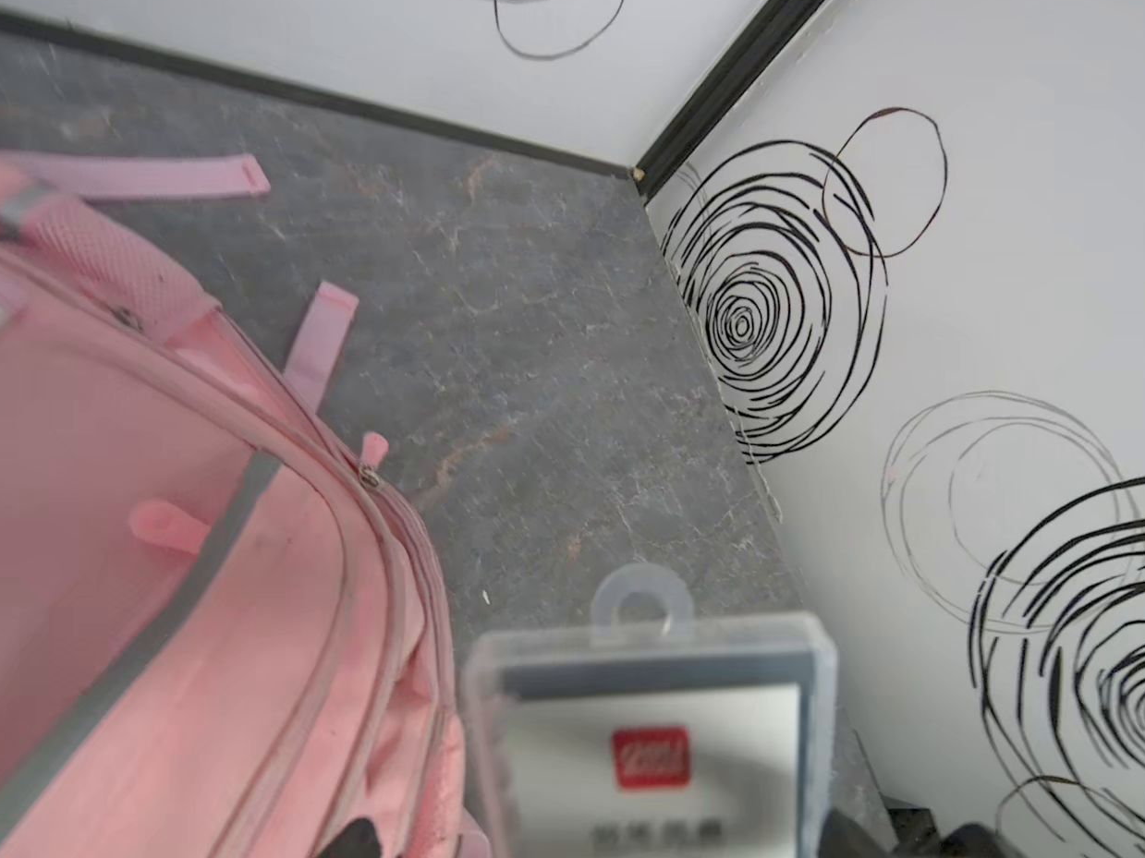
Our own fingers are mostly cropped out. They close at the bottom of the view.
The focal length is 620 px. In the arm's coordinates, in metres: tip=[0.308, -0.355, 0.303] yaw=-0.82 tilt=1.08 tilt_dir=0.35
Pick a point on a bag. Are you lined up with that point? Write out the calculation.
Bag: pixel (90, 625)
Spot straight below the gripper: (568, 848)
Offset right in the image ≈ -0.077 m
Offset up in the image ≈ 0.054 m
Image right, in the arm's axes = (cos(yaw), sin(yaw)) = (cos(-0.82), sin(-0.82)) = (0.682, -0.731)
Image up, in the arm's axes = (-sin(yaw), cos(yaw)) = (0.731, 0.682)
Move = offset right × image right + offset up × image up = -0.077 × (0.682, -0.731) + 0.054 × (0.731, 0.682) = (-0.013, 0.093) m
New position = tip + move = (0.308, -0.355) + (-0.013, 0.093) = (0.295, -0.262) m
Distance to move = √((-0.013)² + 0.093²) = 0.094 m
Lined up (within 0.02 m)? 0.094 ≥ 0.02, so no
